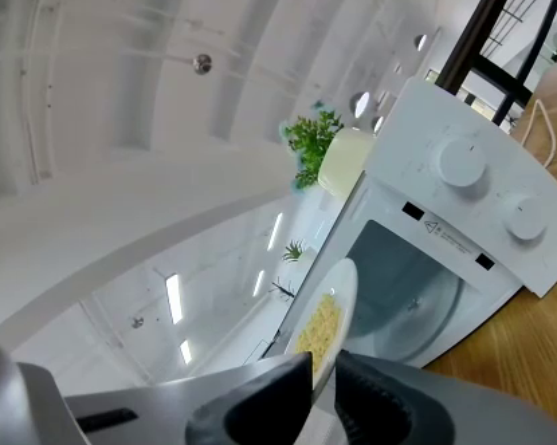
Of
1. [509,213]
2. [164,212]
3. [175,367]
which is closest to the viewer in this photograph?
[509,213]

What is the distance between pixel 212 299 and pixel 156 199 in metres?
3.193

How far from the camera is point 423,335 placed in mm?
223

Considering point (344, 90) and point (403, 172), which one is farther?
point (344, 90)

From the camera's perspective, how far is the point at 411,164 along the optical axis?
0.471 ft

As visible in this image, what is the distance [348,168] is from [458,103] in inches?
7.40

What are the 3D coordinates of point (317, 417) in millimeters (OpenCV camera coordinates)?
(47, 320, 239)

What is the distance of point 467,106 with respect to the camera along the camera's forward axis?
106mm

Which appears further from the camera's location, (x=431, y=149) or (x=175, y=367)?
(x=175, y=367)

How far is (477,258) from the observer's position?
146mm

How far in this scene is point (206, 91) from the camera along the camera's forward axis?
2.665 m

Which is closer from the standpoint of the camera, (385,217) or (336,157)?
(385,217)

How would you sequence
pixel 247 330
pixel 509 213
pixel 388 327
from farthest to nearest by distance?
pixel 247 330 > pixel 388 327 > pixel 509 213

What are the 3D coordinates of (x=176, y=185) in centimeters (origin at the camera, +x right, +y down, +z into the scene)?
(-99.5, -37.0, 197.3)

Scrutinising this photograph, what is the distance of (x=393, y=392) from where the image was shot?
5.0cm

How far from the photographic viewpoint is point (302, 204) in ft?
18.171

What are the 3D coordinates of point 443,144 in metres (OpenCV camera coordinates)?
(0.125, -0.068, 0.123)

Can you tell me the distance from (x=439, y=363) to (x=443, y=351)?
33 millimetres

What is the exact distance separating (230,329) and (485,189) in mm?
5996

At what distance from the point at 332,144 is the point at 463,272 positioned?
256 millimetres

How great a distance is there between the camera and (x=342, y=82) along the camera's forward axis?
4.092m

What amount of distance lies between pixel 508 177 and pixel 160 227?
68.15 inches

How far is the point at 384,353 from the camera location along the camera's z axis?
0.292m
